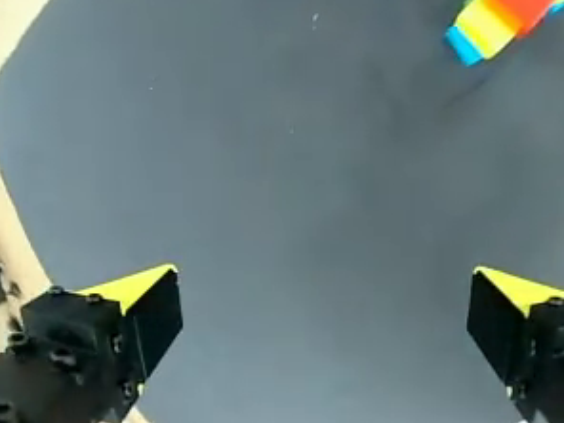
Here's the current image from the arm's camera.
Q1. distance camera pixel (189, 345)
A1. about 42.9 centimeters

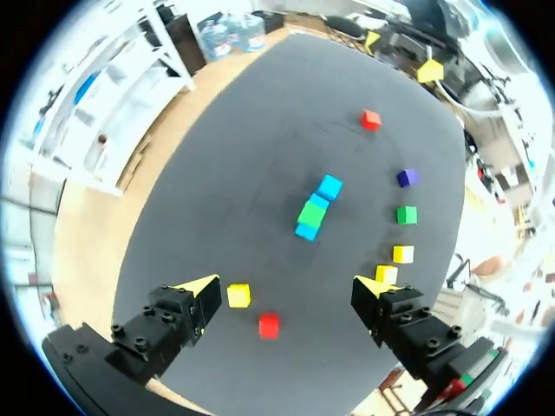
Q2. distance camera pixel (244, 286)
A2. about 28.0 centimeters

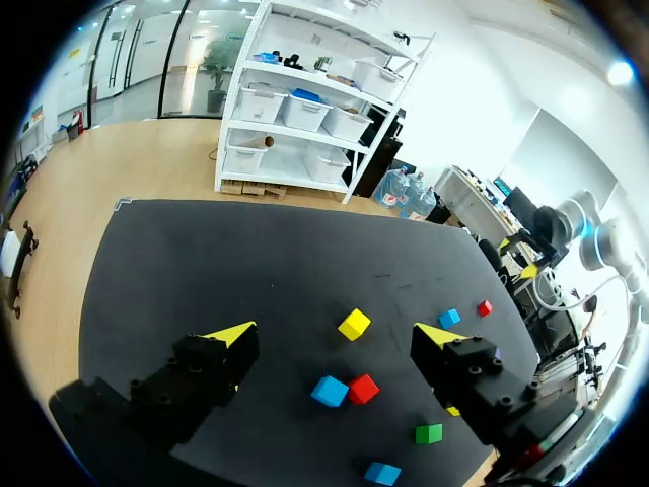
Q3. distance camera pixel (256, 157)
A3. about 134.6 centimeters

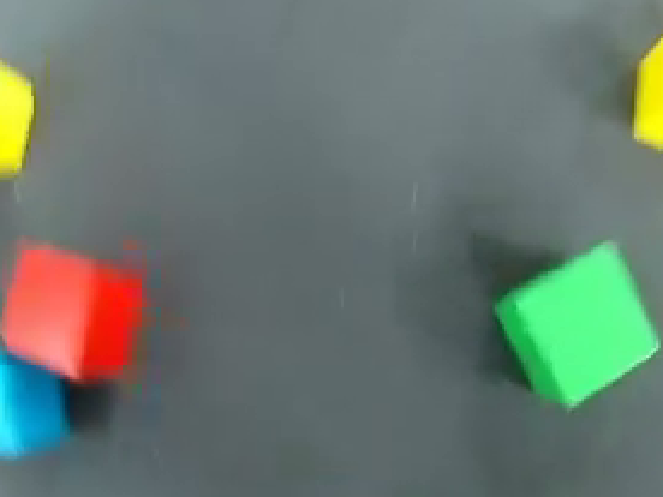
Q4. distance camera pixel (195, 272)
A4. about 15.6 centimeters

